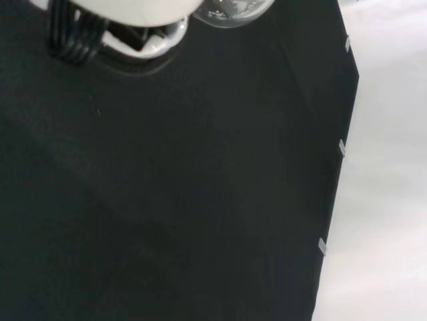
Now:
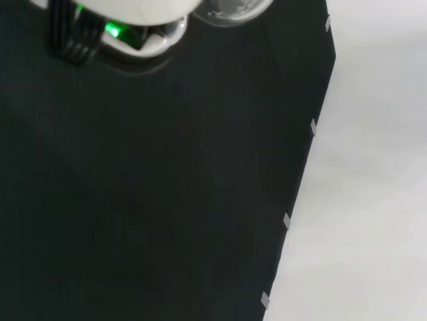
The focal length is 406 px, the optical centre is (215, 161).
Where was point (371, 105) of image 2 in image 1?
[401, 121]
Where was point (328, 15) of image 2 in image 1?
[347, 36]
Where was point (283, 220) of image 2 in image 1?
[319, 245]
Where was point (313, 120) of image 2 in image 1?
[341, 140]
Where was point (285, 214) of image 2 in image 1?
[320, 239]
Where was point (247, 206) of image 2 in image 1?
[278, 231]
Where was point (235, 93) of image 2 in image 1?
[256, 116]
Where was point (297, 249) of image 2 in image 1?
[335, 275]
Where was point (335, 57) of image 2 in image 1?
[359, 77]
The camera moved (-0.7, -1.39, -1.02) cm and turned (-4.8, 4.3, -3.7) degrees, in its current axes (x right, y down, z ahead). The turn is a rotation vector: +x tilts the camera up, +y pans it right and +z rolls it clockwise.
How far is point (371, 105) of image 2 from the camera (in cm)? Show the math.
Same point in image 1: (401, 121)
Lens distortion: small
Corrected for the turn = (401, 121) rotated by (4.8, -4.3, 3.7) degrees = (370, 99)
Shift in y = 99 − 105 = -6 px, too small to triangulate
Depth ≈ 93.9 cm
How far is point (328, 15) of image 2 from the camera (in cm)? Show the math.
Same point in image 1: (347, 36)
Lens distortion: small
Corrected for the turn = (347, 36) rotated by (4.8, -4.3, 3.7) degrees = (326, 9)
Shift in y = 9 − 15 = -6 px, too small to triangulate
Depth ≈ 101.0 cm
